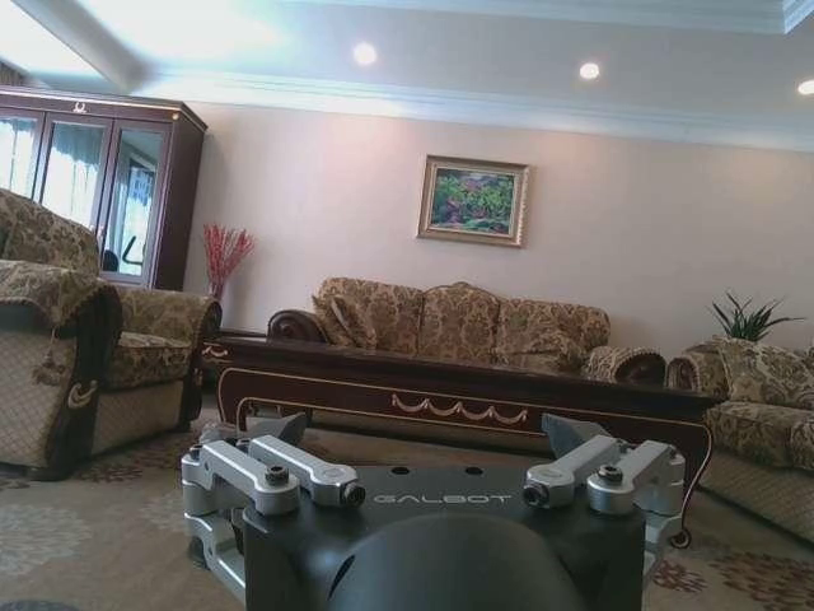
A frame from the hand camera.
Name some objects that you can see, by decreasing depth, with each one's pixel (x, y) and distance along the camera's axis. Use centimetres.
1. framed landscape painting: [467, 200]; 385.0 cm
2. dark wooden cabinet: [124, 168]; 365.7 cm
3. patterned cushion: [393, 312]; 349.6 cm
4. patterned cushion: [458, 320]; 349.3 cm
5. floral patterned sofa: [459, 322]; 348.7 cm
6. green potted plant: [737, 318]; 348.3 cm
7. patterned cushion: [519, 320]; 344.3 cm
8. patterned cushion: [552, 351]; 322.8 cm
9. patterned cushion: [355, 322]; 305.3 cm
10. patterned cushion: [756, 372]; 229.0 cm
11. patterned cushion: [33, 233]; 206.7 cm
12. floral patterned sofa: [762, 425]; 190.9 cm
13. patterned cushion: [761, 433]; 190.6 cm
14. patterned cushion: [137, 359]; 186.2 cm
15. patterned armchair: [93, 365]; 167.8 cm
16. beige floral carpet: [111, 536]; 124.6 cm

